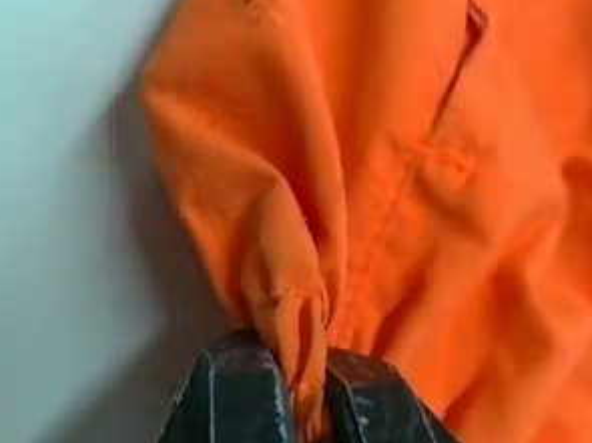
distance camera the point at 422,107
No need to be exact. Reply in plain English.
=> Roughly 113 mm.
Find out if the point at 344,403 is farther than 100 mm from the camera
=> nope
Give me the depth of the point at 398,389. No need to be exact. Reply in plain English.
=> I'd estimate 78 mm.
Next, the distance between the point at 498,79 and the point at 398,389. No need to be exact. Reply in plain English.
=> About 60 mm.
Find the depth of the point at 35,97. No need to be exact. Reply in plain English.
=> The camera is 109 mm from the point at 35,97.
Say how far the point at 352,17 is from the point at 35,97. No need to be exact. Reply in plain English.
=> My estimate is 46 mm.
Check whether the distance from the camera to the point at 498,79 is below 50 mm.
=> nope
